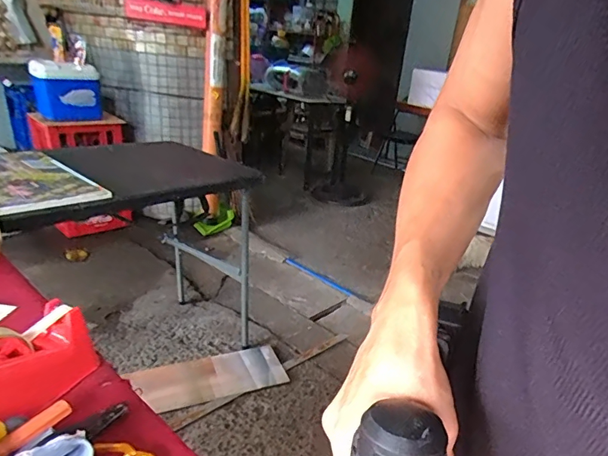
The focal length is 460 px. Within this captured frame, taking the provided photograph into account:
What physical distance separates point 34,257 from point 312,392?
1.798 m

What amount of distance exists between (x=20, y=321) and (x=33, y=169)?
803 millimetres

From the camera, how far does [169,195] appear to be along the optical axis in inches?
57.30

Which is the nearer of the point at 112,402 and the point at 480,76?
the point at 480,76

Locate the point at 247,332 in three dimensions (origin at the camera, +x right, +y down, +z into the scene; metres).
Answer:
(-0.241, 0.471, 2.009)

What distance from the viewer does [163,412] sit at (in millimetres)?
1557

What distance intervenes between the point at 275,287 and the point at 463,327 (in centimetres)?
219.1

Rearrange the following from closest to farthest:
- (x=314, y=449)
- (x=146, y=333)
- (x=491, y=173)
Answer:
(x=491, y=173), (x=314, y=449), (x=146, y=333)

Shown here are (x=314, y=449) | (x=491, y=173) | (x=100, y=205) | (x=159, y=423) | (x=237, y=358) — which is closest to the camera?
(x=491, y=173)

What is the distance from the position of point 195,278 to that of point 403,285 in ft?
7.791

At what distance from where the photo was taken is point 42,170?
1432 mm

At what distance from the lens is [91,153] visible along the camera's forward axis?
1.765 m

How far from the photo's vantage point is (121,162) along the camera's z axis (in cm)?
186.0

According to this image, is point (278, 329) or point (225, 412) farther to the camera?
point (278, 329)

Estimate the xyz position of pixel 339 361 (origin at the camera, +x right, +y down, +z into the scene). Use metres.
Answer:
(0.158, 0.573, 1.883)

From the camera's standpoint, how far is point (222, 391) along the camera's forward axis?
166.0 centimetres

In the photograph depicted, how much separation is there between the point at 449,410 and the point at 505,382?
3.8cm

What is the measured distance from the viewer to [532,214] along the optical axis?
0.224m

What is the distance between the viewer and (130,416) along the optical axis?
0.581 metres

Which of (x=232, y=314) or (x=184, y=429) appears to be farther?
(x=232, y=314)

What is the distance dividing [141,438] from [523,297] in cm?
50.3

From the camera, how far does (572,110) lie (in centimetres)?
20.3

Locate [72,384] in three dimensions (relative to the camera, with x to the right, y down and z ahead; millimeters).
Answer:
(-312, 215, 628)
